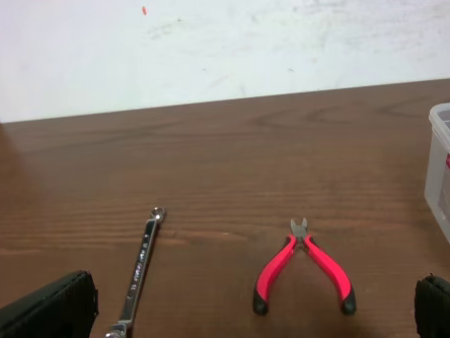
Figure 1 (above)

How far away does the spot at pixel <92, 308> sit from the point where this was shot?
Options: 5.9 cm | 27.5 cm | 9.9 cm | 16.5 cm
9.9 cm
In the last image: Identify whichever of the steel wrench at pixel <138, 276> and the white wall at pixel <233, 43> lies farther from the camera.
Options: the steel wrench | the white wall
the white wall
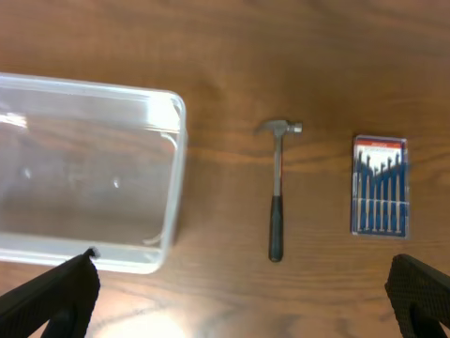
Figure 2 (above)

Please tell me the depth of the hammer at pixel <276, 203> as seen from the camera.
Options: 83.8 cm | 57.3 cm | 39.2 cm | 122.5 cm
39.2 cm
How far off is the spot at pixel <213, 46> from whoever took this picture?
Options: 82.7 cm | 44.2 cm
44.2 cm
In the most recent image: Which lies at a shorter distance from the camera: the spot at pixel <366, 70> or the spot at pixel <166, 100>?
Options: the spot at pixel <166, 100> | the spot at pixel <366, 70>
the spot at pixel <166, 100>
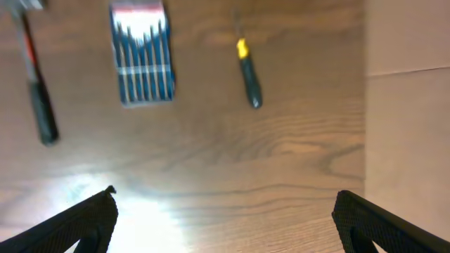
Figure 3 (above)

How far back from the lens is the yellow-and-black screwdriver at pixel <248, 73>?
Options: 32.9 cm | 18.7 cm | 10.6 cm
32.9 cm
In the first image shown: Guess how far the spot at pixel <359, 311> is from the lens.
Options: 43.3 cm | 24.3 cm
24.3 cm
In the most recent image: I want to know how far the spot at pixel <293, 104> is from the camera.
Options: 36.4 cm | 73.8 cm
36.4 cm
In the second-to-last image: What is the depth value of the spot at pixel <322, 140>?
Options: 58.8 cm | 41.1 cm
41.1 cm
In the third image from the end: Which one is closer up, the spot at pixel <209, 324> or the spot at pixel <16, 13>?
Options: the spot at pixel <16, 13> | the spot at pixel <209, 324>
the spot at pixel <209, 324>
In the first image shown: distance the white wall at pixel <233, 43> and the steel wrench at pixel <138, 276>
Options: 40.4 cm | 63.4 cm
40.4 cm
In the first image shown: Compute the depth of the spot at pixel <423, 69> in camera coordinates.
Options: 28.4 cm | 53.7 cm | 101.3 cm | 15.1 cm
53.7 cm
